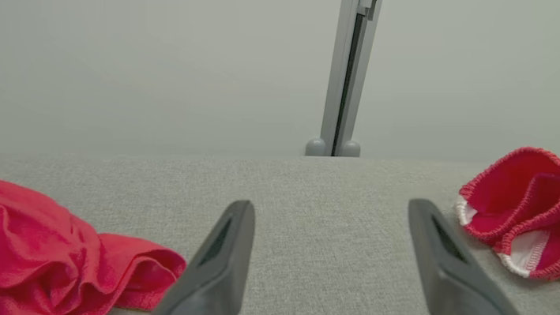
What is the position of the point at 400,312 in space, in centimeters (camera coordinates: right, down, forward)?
(7.2, 9.3, 22.2)

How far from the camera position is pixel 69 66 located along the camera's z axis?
64.3cm

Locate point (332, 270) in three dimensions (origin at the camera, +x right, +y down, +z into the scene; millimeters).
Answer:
(35, 74, 251)

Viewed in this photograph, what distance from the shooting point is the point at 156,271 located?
21.6cm

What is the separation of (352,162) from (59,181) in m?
0.267

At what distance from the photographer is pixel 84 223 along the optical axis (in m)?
0.263

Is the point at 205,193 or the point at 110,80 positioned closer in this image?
the point at 205,193

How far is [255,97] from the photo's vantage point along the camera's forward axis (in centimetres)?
69.9

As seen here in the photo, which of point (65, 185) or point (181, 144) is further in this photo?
point (181, 144)

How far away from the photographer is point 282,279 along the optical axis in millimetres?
243

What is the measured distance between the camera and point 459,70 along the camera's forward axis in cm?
71.0

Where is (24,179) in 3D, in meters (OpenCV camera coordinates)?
(-0.203, 0.018, 0.342)

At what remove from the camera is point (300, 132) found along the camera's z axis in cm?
74.2

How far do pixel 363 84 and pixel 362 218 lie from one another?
446 millimetres

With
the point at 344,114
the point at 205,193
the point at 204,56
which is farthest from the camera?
the point at 344,114

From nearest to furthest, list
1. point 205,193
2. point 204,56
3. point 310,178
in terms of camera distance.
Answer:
point 205,193, point 310,178, point 204,56

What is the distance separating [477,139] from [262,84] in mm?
471

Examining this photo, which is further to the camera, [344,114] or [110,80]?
[344,114]

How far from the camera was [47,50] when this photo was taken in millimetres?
628

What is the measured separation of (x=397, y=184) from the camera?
373mm

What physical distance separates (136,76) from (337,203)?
458 millimetres

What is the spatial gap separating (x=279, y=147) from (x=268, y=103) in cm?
9.0

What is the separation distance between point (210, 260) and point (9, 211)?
0.205 m
